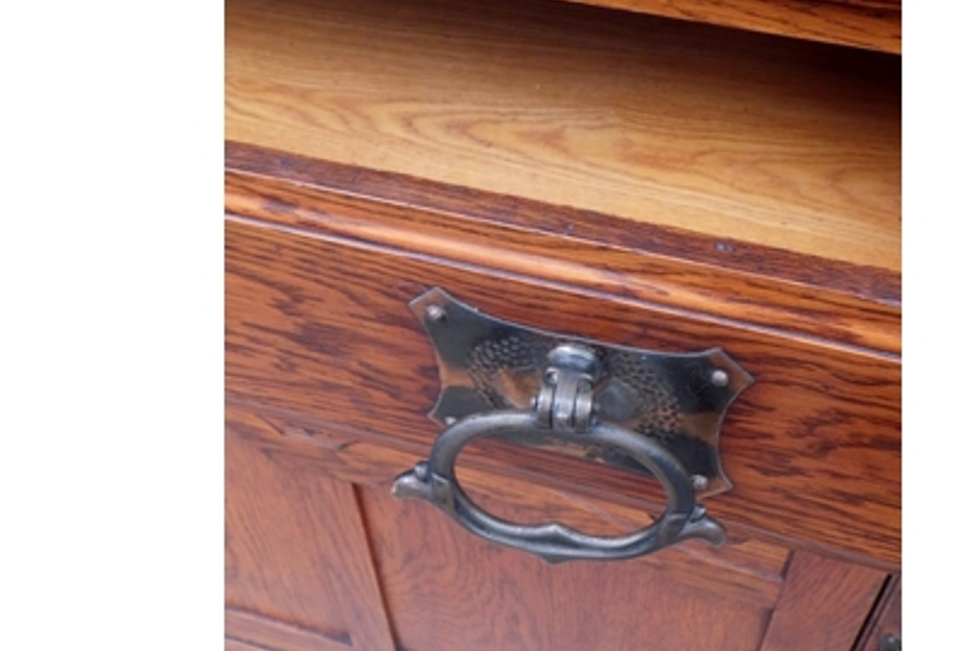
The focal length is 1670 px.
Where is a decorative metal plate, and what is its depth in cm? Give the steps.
Pixel: (618, 386)
Edge pixels: (411, 309), (722, 423)
Size in the image = sqrt((722 - 411)**2 + (423 - 309)**2) = 331 px
True size ~ 12.0 cm
Depth = focal length * true size / size in the image = 1670 * 12.0 / 331 = 60.5 cm
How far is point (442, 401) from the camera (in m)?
0.644
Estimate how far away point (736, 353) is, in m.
0.583
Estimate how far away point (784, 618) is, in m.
0.757
